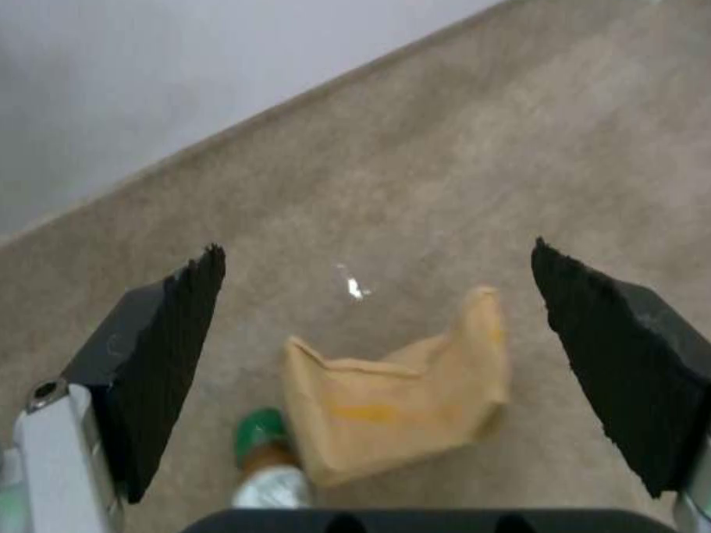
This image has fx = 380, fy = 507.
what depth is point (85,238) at 17.0 inches
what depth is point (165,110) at 17.3 inches
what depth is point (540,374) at 13.1 inches
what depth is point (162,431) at 3.4 inches
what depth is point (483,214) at 16.7 inches
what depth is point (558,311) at 4.4 inches
